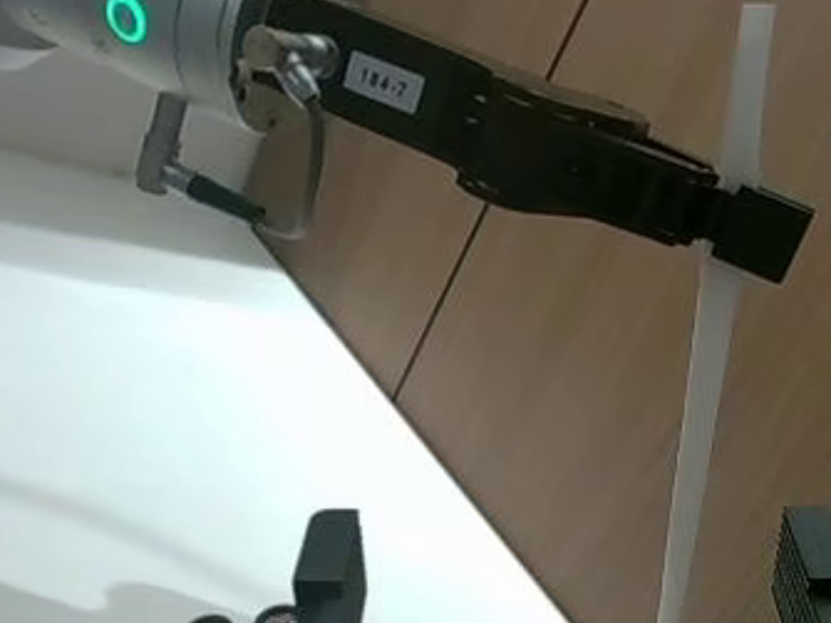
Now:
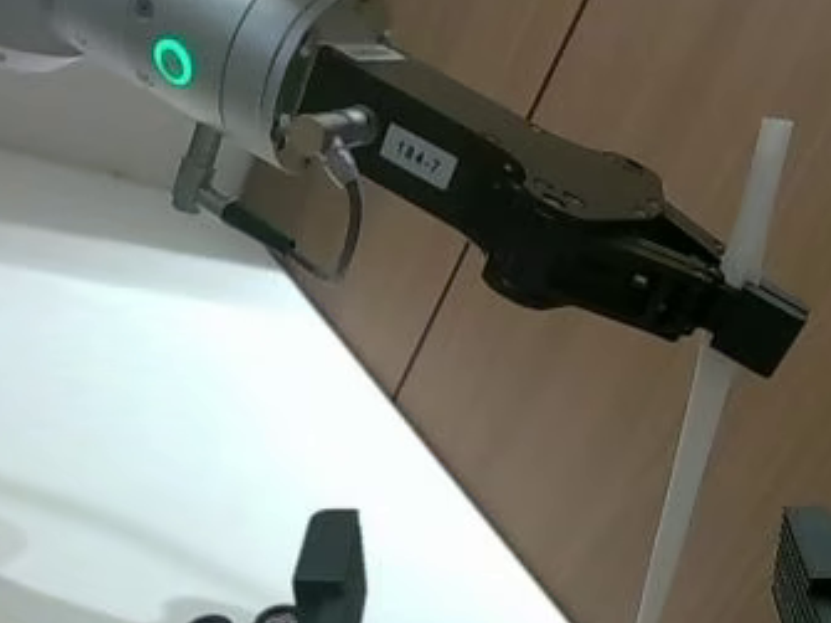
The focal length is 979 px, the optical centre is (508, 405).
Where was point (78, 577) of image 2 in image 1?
[74, 576]
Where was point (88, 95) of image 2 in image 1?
[87, 95]
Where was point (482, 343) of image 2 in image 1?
[482, 343]
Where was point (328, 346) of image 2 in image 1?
[327, 346]
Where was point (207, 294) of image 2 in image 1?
[205, 293]
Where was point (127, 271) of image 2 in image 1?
[126, 271]
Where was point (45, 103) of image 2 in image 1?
[45, 102]
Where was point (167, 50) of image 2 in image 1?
moved
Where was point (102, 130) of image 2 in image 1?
[102, 130]
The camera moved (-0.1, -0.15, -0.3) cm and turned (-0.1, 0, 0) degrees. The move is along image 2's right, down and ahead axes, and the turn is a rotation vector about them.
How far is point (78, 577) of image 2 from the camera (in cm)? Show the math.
In image 1: (74, 576)
Lens distortion: small
Without the rotation = (74, 576) rotated by (0.1, 0, 0) degrees = (74, 574)
Disparity in x = 74 − 78 = -4 px, too small to triangulate
Depth ≈ 47.5 cm
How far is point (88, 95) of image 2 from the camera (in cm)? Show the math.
In image 1: (87, 95)
Lens distortion: small
Without the rotation = (87, 95) rotated by (0.1, 0, 0) degrees = (87, 93)
Disparity in y = 93 − 95 = -2 px, too small to triangulate
Depth ≈ 114.9 cm
